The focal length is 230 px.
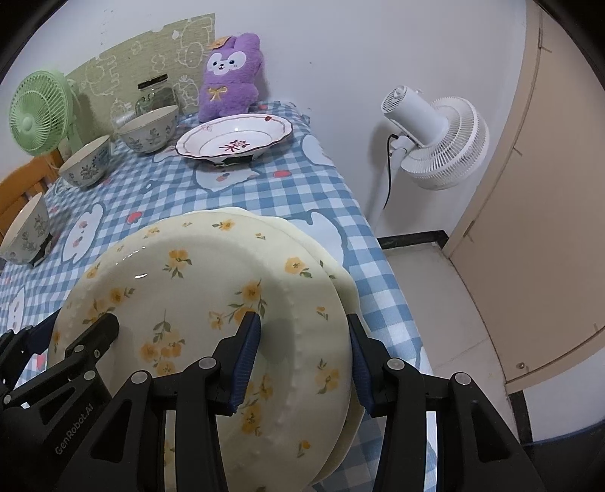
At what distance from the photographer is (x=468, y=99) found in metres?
0.516

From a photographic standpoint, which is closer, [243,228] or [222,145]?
[243,228]

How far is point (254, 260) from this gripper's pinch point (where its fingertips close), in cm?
4.7

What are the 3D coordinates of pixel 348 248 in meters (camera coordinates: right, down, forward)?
(0.042, -0.010, 0.202)

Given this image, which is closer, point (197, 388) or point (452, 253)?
point (197, 388)

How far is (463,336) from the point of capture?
2.843 ft

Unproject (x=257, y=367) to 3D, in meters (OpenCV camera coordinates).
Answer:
(-0.023, 0.057, 0.114)

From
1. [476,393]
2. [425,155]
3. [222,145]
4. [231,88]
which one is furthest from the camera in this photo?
[425,155]

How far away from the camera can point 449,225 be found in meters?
1.079

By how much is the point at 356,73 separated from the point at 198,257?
0.628 meters

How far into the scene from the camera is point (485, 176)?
743 millimetres

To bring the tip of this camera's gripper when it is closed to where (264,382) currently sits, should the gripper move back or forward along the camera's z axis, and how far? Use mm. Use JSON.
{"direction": "back", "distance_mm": 24}

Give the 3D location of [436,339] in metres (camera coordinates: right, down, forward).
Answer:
(0.608, 0.354, 0.870)

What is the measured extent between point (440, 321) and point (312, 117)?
0.988 m

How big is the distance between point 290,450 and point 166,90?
60.4 centimetres

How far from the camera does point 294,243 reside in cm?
14.1

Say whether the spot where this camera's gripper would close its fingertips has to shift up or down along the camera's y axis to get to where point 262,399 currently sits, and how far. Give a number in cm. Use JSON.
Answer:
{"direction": "down", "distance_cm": 3.2}

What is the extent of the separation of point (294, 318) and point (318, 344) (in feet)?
0.059

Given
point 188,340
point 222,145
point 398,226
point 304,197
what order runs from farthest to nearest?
point 398,226, point 222,145, point 304,197, point 188,340

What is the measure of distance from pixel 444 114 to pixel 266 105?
44.9 cm

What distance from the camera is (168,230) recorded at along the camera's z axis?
15.3cm

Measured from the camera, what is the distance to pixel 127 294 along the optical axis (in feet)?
0.456

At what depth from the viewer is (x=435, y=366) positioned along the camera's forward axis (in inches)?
31.36

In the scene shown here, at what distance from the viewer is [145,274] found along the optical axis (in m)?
0.146

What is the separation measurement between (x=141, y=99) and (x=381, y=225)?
101.5 centimetres

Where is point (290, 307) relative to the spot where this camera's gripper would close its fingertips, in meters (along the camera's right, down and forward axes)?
(-0.006, -0.013, -0.016)

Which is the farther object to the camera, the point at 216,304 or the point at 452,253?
the point at 452,253
